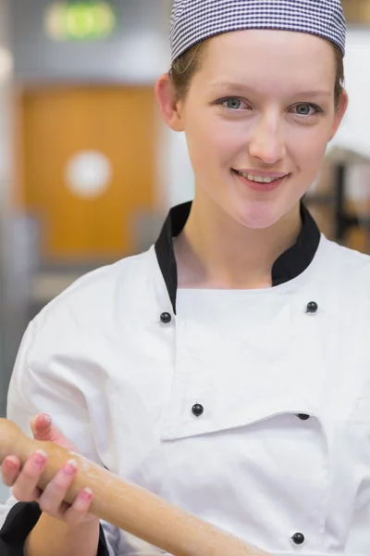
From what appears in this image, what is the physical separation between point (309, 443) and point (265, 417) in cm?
7

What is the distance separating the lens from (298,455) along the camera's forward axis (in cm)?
99

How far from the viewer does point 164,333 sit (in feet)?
3.48

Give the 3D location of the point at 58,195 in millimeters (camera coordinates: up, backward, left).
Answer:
(849, -7992, 1309)

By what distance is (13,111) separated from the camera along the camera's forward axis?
5.58m

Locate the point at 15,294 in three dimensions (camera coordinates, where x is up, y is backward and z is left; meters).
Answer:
(-0.11, -5.09, 1.12)

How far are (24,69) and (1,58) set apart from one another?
16 centimetres

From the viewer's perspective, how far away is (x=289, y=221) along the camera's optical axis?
111 cm

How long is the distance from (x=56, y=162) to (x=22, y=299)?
2.95 meters

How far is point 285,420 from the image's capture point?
100 centimetres

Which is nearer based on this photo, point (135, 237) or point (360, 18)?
point (360, 18)

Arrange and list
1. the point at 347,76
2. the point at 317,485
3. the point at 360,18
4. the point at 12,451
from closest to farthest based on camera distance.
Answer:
the point at 12,451, the point at 317,485, the point at 347,76, the point at 360,18

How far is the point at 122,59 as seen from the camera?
510cm

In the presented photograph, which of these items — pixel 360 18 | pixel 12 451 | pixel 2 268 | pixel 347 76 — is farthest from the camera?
pixel 2 268

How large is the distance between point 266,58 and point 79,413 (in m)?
0.54

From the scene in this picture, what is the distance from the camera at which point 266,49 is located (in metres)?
0.91

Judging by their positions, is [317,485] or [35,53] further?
[35,53]

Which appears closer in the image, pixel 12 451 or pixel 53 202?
pixel 12 451

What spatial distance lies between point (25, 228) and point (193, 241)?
14.3 feet

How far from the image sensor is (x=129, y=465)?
102cm

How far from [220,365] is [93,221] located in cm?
724

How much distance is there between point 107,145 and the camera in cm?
784

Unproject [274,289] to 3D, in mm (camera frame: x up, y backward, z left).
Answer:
(-16, -1076, -125)
